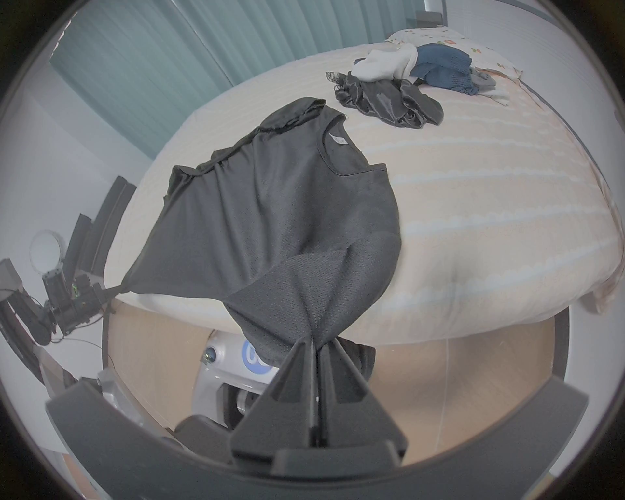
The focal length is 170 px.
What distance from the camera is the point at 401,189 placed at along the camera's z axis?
0.20 m

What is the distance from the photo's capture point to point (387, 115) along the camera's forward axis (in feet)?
0.78

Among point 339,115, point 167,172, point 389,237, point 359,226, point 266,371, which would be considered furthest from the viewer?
point 167,172

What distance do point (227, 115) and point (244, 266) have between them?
0.71m

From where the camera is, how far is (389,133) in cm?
23.8

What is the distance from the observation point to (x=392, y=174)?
0.686 feet

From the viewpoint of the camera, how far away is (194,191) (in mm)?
349

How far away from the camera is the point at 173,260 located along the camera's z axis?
274mm

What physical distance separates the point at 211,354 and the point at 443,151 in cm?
66.4

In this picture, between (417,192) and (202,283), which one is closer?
(417,192)

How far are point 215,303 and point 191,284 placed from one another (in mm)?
63

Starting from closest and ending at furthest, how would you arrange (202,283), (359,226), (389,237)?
(389,237), (359,226), (202,283)

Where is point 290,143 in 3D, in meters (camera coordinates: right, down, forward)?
(-0.041, -0.204, 0.290)

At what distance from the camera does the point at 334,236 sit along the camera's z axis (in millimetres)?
194

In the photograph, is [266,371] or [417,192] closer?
[417,192]

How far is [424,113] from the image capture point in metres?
0.21

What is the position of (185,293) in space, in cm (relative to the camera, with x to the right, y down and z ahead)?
(-21.9, 7.5, 24.4)

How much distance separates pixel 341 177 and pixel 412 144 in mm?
134

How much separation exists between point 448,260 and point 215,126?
0.81 meters

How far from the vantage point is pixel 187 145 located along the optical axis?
55.7cm

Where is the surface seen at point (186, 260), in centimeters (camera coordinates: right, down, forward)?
(-22.8, 1.9, 26.1)

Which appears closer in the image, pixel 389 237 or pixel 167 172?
pixel 389 237

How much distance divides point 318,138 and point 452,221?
0.25 m
